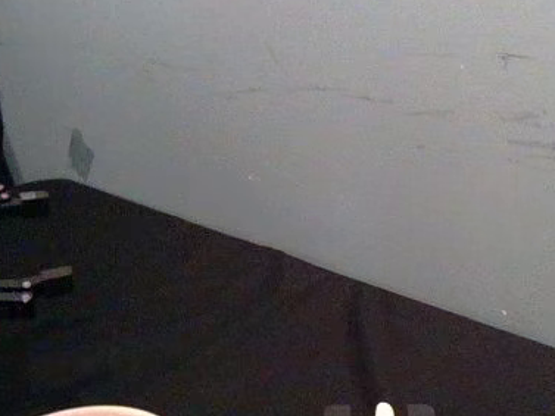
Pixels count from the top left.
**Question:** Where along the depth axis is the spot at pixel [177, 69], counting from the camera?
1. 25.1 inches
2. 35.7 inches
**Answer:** 1

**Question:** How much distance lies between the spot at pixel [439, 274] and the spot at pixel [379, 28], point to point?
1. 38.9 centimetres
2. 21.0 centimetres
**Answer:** 2

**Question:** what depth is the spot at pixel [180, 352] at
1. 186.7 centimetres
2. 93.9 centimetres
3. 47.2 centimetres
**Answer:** 3

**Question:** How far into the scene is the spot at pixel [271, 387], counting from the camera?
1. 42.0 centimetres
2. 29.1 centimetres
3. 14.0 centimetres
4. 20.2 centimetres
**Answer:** 1

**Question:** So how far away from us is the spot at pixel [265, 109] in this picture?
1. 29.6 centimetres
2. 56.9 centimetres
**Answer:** 2

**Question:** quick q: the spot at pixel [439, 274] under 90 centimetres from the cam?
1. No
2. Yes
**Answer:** 2

